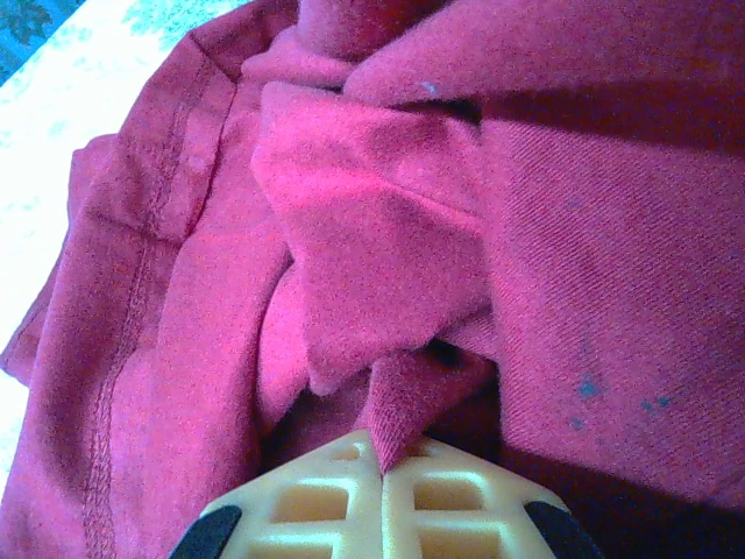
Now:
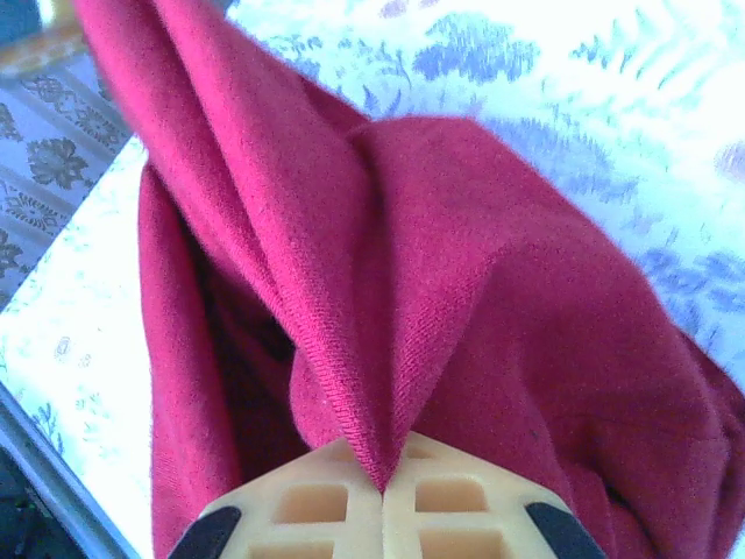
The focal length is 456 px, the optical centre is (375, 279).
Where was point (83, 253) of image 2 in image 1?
out of view
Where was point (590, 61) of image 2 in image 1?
out of view
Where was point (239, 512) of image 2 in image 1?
on the gripper
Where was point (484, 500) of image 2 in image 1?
on the gripper
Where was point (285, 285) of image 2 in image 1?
moved
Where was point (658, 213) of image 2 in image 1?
out of view
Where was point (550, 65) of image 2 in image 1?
out of view
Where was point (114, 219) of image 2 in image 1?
out of view
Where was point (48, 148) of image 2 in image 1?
out of view
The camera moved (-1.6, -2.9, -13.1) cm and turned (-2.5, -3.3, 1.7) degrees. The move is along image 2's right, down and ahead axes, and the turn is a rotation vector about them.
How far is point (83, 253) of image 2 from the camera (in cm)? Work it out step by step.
Match in image 1: out of view, so can't triangulate
Depth by eye ≈ 51.5 cm
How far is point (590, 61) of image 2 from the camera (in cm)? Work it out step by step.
Match in image 1: out of view, so can't triangulate
Depth by eye ≈ 36.0 cm
